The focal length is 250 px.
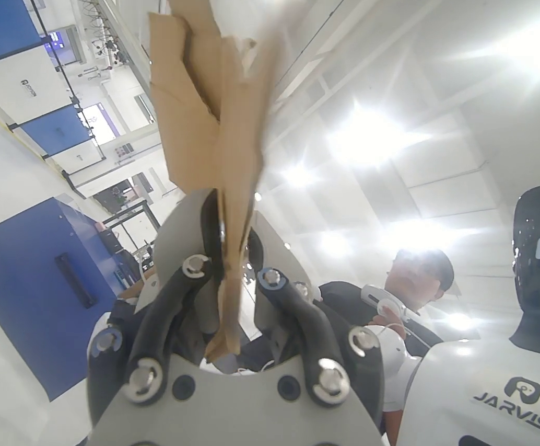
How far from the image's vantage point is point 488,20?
2.530 m

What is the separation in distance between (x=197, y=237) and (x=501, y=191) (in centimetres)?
429.3

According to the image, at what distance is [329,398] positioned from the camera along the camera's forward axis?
5.9 centimetres

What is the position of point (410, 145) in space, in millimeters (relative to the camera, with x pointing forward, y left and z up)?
(3860, -2077, 1143)

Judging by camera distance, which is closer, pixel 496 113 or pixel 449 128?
pixel 496 113

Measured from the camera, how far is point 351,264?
5.698m

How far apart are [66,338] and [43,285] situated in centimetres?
12.6

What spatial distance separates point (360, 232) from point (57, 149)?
604.2 centimetres

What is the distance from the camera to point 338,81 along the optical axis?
4.231m

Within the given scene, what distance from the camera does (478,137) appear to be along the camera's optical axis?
315.5cm

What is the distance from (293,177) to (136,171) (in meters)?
3.814

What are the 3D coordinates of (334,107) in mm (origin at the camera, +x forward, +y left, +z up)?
(4537, -1152, 2063)

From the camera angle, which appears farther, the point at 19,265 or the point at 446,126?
the point at 446,126

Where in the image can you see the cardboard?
(212,111)

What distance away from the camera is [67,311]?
1.625 ft

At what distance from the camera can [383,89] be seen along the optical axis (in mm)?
3782

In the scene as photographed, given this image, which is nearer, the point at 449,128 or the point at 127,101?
the point at 449,128

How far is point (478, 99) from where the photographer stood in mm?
2958
